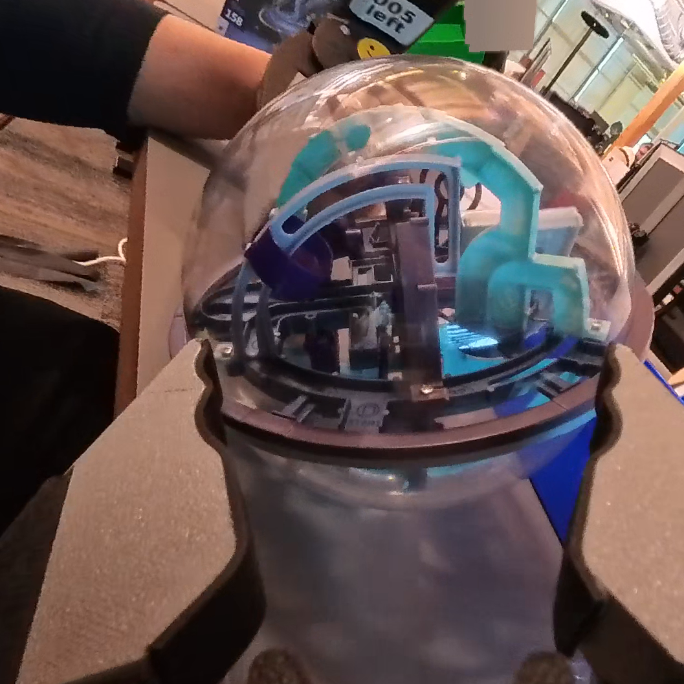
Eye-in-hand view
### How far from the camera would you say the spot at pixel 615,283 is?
5.5 inches.

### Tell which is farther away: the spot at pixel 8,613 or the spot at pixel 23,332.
The spot at pixel 23,332.

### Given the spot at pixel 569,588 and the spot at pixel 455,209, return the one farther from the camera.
The spot at pixel 455,209.

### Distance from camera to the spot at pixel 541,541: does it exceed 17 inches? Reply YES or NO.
NO.

